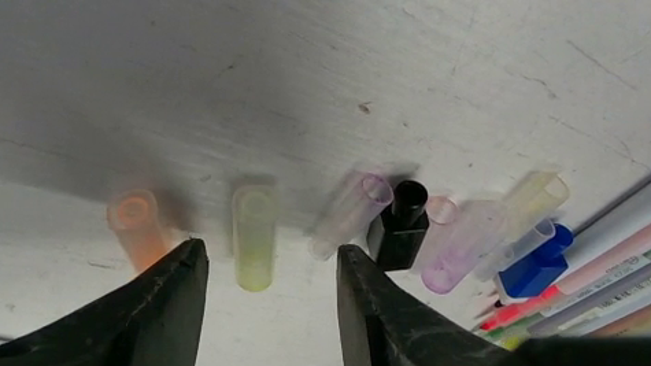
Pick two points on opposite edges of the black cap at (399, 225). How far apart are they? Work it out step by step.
Actual span: about 1.3 cm
Edge pixels: (379, 217), (423, 236)
Span in pixels = sqrt((423 - 379)^2 + (236 - 217)^2) = 48 px
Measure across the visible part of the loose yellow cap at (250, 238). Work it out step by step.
Actual span: about 1.2 cm
Edge pixels: (233, 238), (274, 238)
Span in pixels = 274 - 233 = 41 px
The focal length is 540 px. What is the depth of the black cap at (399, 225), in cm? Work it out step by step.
Depth = focal length * actual span / span in pixels = 540 * 1.3 / 48 = 14.6 cm
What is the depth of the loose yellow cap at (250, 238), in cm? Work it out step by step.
Depth = focal length * actual span / span in pixels = 540 * 1.2 / 41 = 15.8 cm
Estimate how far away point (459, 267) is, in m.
0.175
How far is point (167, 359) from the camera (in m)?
0.112
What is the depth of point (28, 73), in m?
0.103
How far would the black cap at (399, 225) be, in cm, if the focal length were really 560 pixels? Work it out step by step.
Depth = focal length * actual span / span in pixels = 560 * 1.3 / 48 = 15.2 cm
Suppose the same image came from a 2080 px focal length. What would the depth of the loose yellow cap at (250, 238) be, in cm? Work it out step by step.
Depth = focal length * actual span / span in pixels = 2080 * 1.2 / 41 = 60.9 cm
